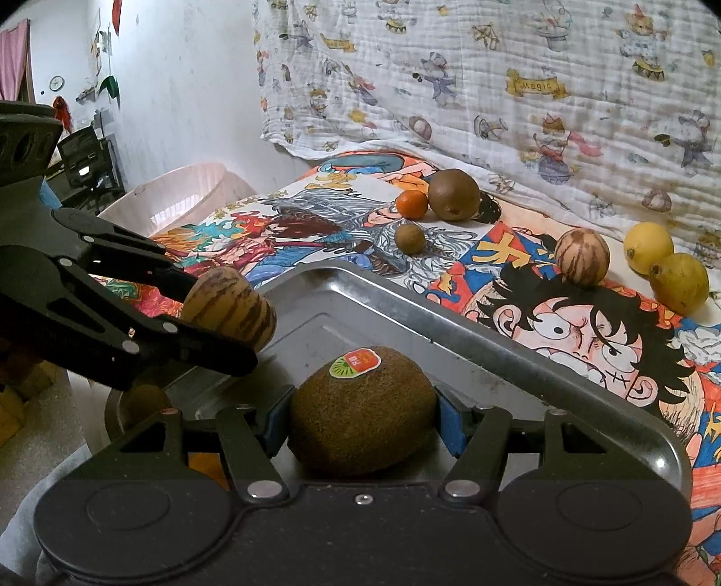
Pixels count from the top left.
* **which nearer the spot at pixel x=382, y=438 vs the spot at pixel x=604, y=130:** the spot at pixel x=382, y=438
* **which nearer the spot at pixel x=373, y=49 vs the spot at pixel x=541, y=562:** the spot at pixel x=541, y=562
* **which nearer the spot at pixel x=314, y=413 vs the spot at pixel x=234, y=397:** the spot at pixel x=314, y=413
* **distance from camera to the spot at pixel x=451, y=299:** 242 millimeters
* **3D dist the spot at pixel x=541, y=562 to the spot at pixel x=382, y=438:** 80 millimeters
